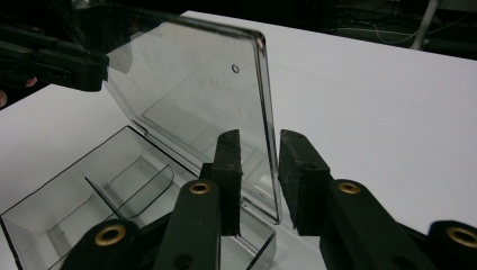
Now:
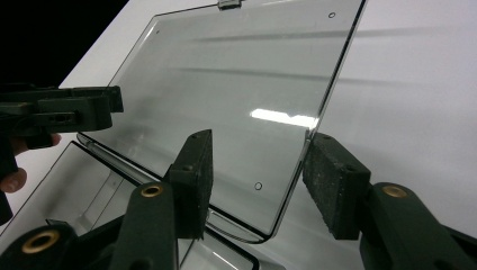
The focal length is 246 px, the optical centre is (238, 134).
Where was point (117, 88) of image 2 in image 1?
moved
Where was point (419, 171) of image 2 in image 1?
hidden
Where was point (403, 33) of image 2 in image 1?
[367, 137]
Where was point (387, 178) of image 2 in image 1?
hidden
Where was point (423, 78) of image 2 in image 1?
[371, 167]
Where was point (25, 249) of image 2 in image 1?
on the gripper
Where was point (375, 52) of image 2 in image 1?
[350, 142]
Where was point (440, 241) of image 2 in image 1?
on the gripper
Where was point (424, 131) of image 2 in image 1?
hidden
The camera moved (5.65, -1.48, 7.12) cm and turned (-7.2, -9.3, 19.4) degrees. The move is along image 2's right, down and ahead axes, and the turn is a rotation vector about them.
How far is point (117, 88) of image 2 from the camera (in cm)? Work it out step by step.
In image 1: it moved, so can't triangulate
Depth: about 20.8 cm
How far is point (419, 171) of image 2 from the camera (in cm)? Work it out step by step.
In image 1: hidden, so can't triangulate
Depth: about 10.9 cm
